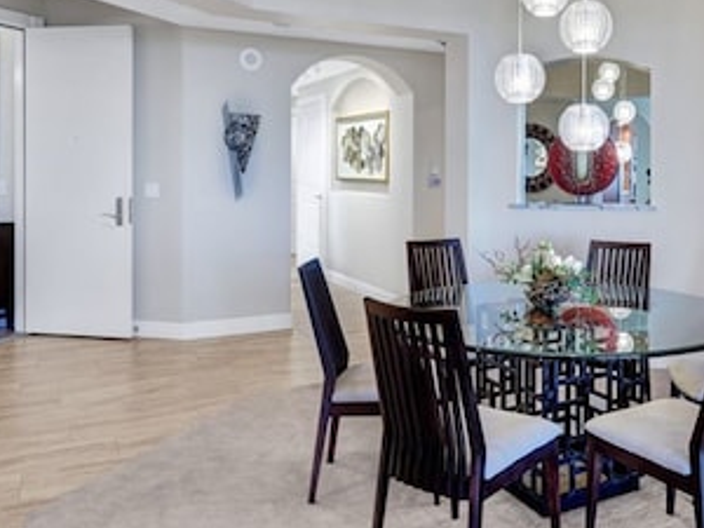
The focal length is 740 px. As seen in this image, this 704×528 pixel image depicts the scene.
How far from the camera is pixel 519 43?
4.60 m

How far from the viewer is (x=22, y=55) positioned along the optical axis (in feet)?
19.4

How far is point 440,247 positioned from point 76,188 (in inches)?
120

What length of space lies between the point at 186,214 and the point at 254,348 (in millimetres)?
1149

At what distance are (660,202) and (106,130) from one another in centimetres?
397

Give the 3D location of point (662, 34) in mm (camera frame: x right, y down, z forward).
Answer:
(1968, -1457, 4317)

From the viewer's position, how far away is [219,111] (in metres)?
5.86

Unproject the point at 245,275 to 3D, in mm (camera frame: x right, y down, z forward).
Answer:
(-802, 69, 6089)

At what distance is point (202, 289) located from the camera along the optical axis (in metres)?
5.96

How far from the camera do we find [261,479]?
3.29 m

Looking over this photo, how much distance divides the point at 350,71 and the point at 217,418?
5.11 metres

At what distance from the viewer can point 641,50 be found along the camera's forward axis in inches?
173

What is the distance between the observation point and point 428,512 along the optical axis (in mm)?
2888

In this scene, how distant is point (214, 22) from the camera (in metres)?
5.44

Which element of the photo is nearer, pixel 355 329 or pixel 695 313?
pixel 695 313

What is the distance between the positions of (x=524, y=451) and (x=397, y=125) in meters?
5.07

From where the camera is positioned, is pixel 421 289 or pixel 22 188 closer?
pixel 421 289

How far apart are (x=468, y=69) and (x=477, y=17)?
0.35m

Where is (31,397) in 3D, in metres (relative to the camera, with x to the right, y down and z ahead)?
(-1.73, 0.71, 4.58)

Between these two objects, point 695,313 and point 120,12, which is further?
point 120,12

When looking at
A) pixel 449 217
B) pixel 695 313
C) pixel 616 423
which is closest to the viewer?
pixel 616 423

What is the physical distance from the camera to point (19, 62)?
234 inches

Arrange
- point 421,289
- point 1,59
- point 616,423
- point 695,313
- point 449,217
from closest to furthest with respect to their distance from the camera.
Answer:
point 616,423 < point 695,313 < point 421,289 < point 449,217 < point 1,59
